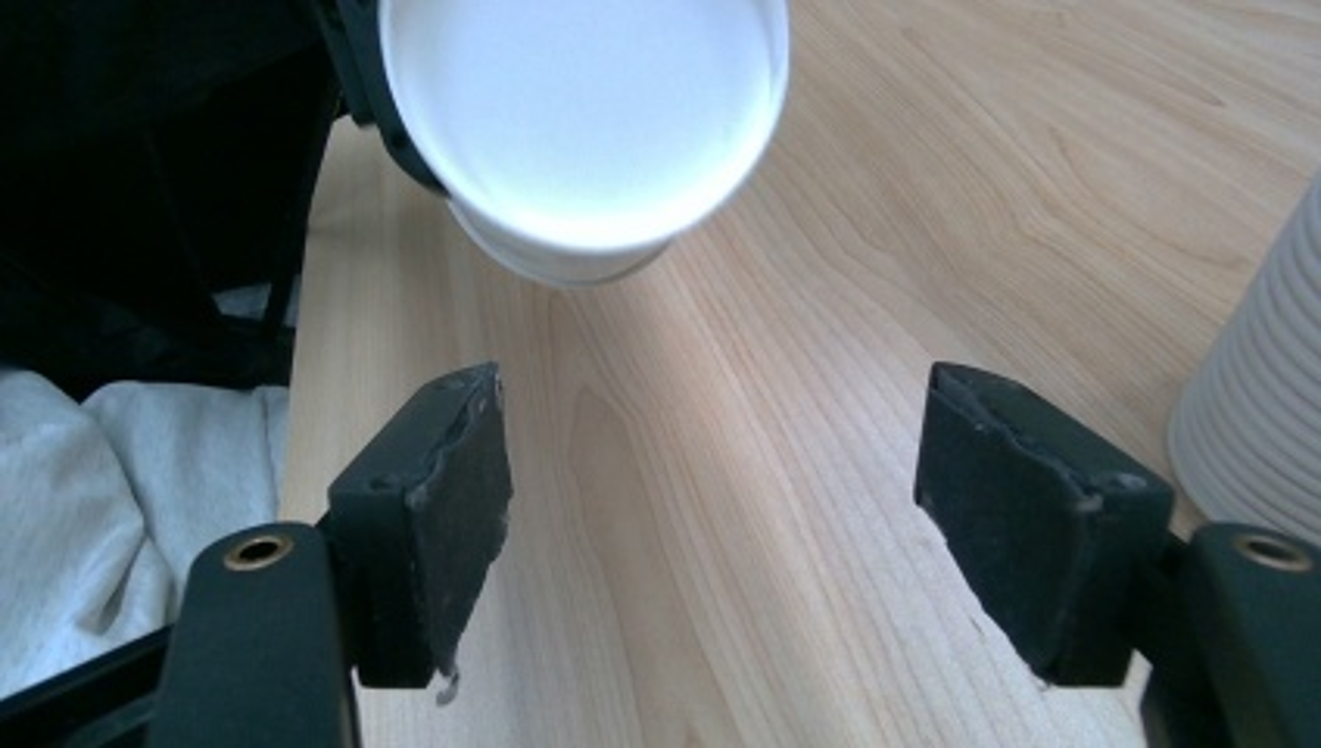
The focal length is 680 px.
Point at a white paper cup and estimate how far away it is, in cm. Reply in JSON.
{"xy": [590, 107], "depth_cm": 9.5}
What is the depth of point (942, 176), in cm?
28.7
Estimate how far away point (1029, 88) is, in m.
0.309
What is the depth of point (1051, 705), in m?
0.162
